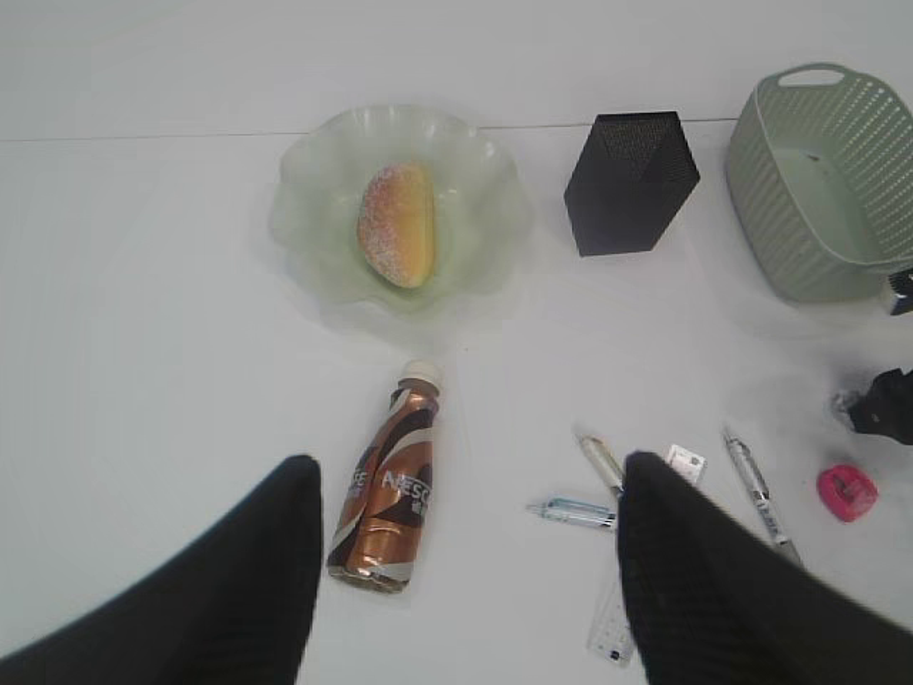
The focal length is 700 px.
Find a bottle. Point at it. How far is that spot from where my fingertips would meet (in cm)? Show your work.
Where the fingertips would meet: at (470, 503), depth: about 12.0 cm
Bottle: at (381, 520), depth: about 46.4 cm
Ahead = object depth - fingertip depth = 46.4 - 12.0 = 34.4 cm
Right of the fingertips: about -5.2 cm
Down from the fingertips: about 10.1 cm
Distance = sqrt(ahead^2 + right^2 + down^2) = sqrt(34.4^2 + (-5.2)^2 + 10.1^2) = 36.2 cm
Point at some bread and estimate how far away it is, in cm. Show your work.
Location: (397, 203)
Opposite edges: (395, 164), (395, 284)
Size in the image = 284 - 164 = 120 px
Actual size: about 10.4 cm
Depth = focal length * actual size / size in the image = 700 * 10.4 / 120 = 60.7 cm
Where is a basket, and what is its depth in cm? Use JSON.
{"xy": [819, 164], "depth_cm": 72.5}
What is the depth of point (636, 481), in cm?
10.8
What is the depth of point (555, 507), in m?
0.532
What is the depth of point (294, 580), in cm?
10.2
